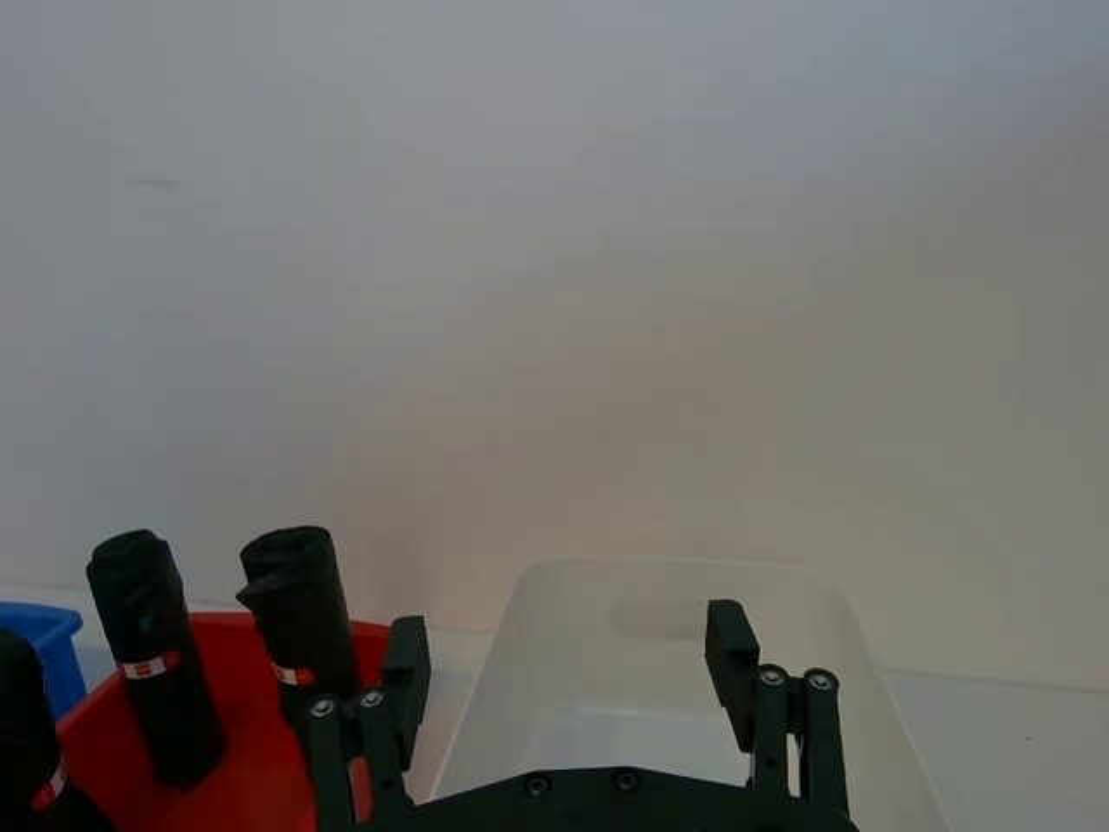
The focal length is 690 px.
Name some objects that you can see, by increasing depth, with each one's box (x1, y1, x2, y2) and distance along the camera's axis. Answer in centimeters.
black plastic bag roll: [237, 527, 359, 752]; 35.3 cm
black plastic bag roll: [87, 530, 225, 787]; 36.7 cm
red plastic bin: [59, 614, 388, 832]; 41.6 cm
white plastic bin: [435, 558, 948, 832]; 45.2 cm
blue plastic bin: [0, 601, 87, 719]; 46.4 cm

